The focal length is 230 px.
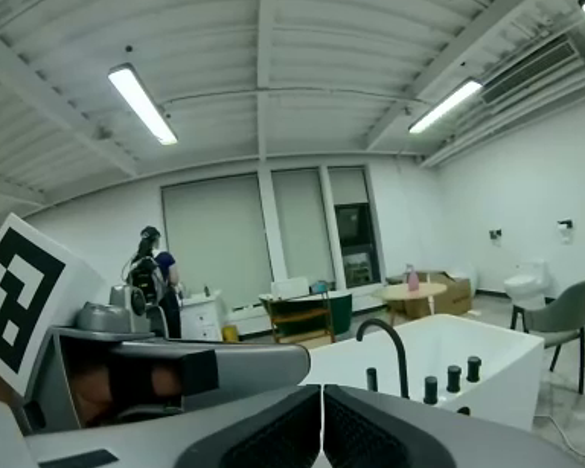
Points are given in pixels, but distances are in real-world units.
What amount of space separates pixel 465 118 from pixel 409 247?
222.9 cm

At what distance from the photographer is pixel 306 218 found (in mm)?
3650

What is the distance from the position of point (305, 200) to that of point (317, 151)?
0.771m

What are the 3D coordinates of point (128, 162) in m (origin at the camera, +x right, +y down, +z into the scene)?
(-2.249, -1.035, 2.923)

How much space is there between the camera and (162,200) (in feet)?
11.340

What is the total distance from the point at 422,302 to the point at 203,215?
3.333 meters

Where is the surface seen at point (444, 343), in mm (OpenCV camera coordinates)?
(924, 654, 1118)

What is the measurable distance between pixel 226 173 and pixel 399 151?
284.0 cm

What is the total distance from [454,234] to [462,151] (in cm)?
145.5

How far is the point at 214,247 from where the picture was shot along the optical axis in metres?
3.441

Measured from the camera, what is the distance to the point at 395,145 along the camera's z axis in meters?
3.651

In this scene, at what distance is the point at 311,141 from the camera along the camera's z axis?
3492 millimetres

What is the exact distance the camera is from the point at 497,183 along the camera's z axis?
8.691 ft

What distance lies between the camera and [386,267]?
351.0 centimetres

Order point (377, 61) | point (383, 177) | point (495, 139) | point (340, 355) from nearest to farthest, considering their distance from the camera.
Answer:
point (340, 355)
point (377, 61)
point (495, 139)
point (383, 177)

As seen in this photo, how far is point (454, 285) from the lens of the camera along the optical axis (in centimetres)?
247.5

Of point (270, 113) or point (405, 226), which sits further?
point (405, 226)

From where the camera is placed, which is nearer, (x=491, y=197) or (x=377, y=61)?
(x=377, y=61)

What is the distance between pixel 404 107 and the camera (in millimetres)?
2268

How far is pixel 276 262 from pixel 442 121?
329.7 cm

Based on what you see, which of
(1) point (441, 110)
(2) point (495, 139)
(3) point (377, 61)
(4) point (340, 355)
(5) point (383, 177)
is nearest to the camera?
(4) point (340, 355)

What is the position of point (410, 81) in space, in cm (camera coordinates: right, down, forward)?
(123.0, -174.6, 219.4)

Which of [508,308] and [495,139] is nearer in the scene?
[508,308]
